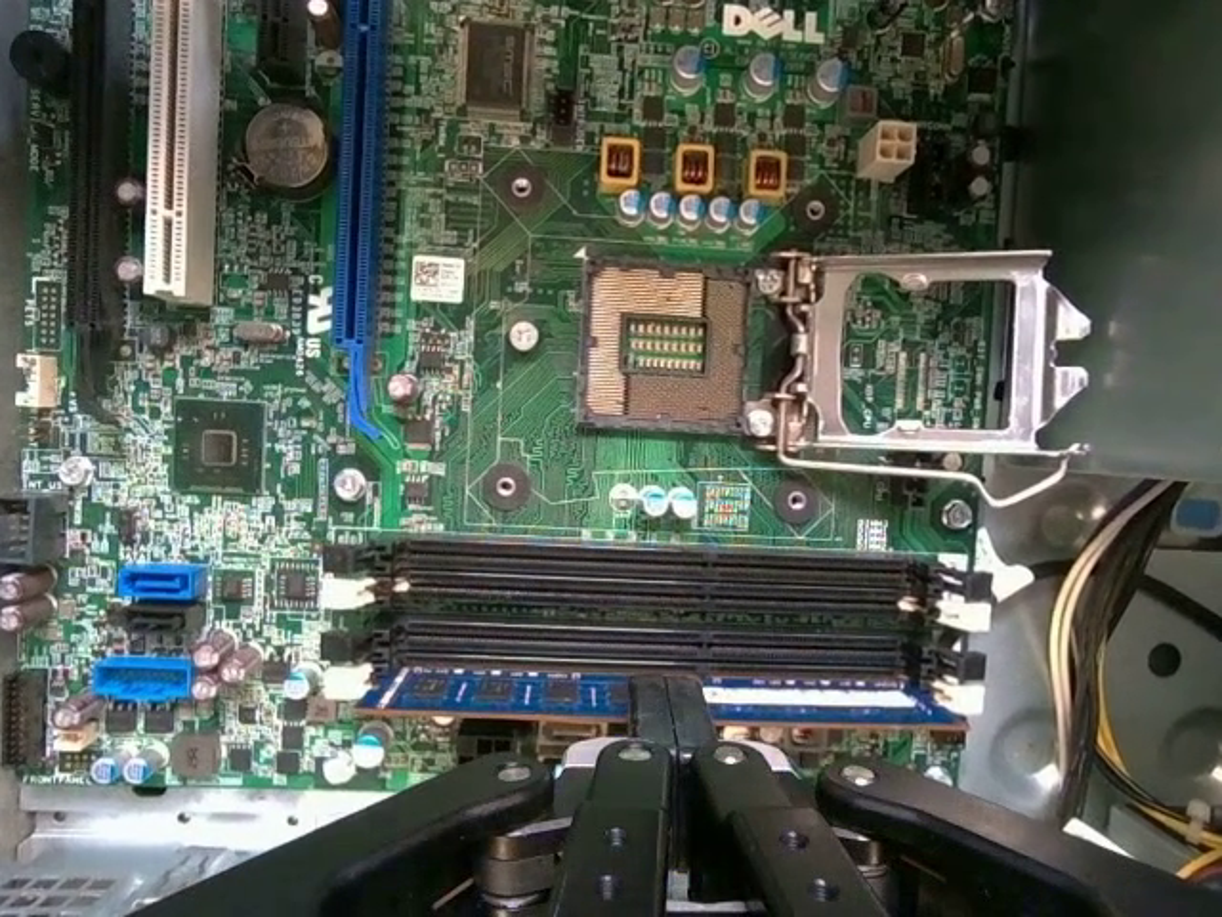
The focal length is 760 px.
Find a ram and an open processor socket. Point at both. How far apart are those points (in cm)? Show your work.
Ram: pixel (497, 692), depth ≈ 17.6 cm
Open processor socket: pixel (659, 344), depth ≈ 19.2 cm
Gap across the image ≈ 9.2 cm
Depth gap = 19.2 − 17.6 = 1.6 cm
Total distance = √(gap across the image² + depth gap²) = √(9.2² + 1.6²) = 9.3 cm
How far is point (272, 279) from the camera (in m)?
0.186
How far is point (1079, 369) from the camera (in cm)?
17.1
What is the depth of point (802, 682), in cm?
19.1
